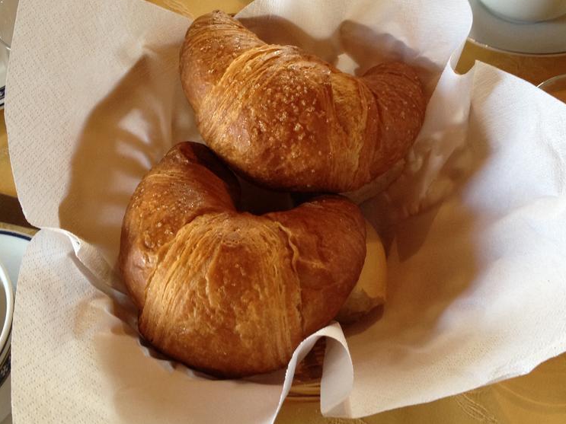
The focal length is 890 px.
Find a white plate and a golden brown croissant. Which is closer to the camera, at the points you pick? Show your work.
White plate: pixel (550, 32), depth ≈ 61.2 cm
Golden brown croissant: pixel (232, 266), depth ≈ 46.1 cm
Compare the depths: 46.1 < 61.2
Closer: golden brown croissant
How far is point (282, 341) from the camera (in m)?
0.464
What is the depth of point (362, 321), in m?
0.516
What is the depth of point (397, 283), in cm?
53.0
